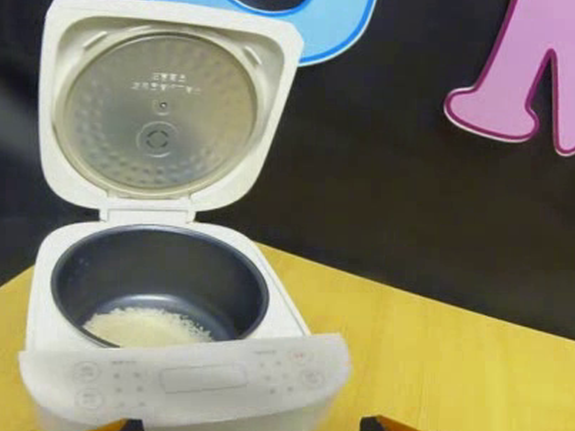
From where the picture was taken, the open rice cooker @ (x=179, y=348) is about 28 centimeters away.
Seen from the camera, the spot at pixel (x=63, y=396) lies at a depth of 22 centimeters.
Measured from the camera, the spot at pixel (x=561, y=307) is 64 centimeters away.
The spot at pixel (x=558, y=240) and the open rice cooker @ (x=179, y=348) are 55 centimeters apart.
